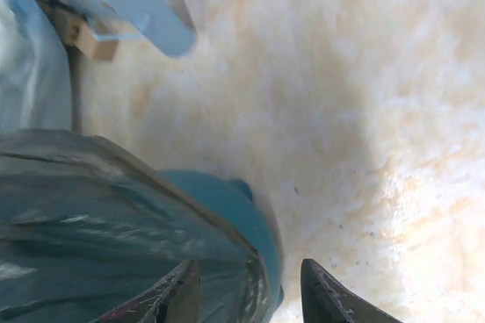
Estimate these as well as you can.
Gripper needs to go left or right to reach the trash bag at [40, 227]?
left

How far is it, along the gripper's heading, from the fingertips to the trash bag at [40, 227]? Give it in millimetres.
25

